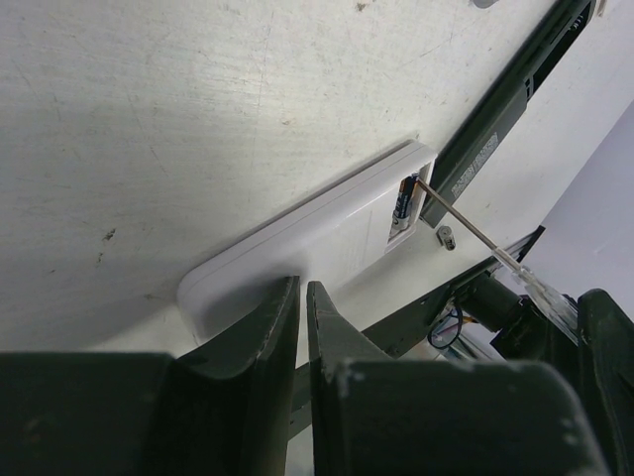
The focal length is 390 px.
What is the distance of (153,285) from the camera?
126 mm

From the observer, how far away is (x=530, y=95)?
226mm

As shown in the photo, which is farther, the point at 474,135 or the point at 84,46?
the point at 474,135

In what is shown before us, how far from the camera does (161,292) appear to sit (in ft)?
0.428

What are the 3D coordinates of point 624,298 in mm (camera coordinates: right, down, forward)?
(546, 100, 679)

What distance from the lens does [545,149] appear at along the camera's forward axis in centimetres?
38.9

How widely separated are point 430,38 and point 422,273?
0.758ft

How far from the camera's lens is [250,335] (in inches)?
3.55

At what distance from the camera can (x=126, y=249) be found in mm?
110

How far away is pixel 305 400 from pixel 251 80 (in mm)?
281

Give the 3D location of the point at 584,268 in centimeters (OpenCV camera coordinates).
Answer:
(49.8, 4.7, 71.0)

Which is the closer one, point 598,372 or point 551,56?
point 598,372

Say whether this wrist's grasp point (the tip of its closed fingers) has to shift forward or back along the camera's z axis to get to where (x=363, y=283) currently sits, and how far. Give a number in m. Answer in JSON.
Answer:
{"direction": "forward", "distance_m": 0.109}

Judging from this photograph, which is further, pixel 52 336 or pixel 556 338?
pixel 556 338

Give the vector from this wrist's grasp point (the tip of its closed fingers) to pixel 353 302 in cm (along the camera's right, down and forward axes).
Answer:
(3.1, 2.5, 12.0)

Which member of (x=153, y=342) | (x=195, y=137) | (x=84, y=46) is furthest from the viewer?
(x=153, y=342)

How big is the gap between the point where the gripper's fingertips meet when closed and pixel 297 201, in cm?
3.3

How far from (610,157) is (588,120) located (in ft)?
0.866

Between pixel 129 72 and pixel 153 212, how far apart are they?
0.039 metres

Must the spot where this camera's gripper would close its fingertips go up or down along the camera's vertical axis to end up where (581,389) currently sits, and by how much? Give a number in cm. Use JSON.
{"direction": "down", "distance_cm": 4.9}

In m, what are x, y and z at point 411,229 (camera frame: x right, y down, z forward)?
(0.053, -0.007, 0.215)

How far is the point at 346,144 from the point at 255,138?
0.046m

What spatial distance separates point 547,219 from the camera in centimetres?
73.7

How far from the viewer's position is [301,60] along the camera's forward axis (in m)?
0.113

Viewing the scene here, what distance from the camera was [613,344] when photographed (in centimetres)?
17.5

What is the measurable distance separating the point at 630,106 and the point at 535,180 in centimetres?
33.3

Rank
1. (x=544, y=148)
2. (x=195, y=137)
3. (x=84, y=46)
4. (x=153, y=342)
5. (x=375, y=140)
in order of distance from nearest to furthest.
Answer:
(x=84, y=46) → (x=195, y=137) → (x=153, y=342) → (x=375, y=140) → (x=544, y=148)
